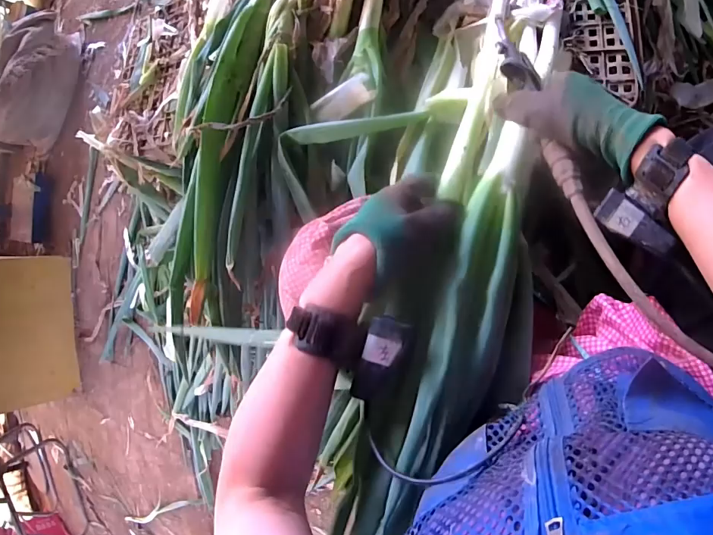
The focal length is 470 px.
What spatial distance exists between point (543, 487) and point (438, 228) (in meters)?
0.25

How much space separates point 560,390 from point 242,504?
278mm

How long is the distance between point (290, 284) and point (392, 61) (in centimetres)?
35.0

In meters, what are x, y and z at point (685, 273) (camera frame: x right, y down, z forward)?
(0.267, 0.003, 0.314)

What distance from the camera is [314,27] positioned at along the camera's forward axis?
59.5 centimetres

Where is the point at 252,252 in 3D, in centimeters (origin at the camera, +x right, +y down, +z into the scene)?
(-16.1, -2.3, 71.2)

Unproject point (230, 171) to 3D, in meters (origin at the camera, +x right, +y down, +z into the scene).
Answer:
(-0.184, -0.135, 0.640)

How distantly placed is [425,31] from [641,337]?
511mm

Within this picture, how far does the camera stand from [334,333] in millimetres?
364

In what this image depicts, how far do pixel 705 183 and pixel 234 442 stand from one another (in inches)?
16.21

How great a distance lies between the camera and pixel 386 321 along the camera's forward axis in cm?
36.7

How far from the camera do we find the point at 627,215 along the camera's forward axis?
0.32m

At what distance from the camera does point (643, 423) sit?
0.23 meters

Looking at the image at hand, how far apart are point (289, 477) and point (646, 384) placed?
0.28 meters

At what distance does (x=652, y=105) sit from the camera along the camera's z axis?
69.4 cm

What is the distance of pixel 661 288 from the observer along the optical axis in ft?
1.24

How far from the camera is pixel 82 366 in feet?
5.33

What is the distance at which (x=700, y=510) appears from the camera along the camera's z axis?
0.16 metres
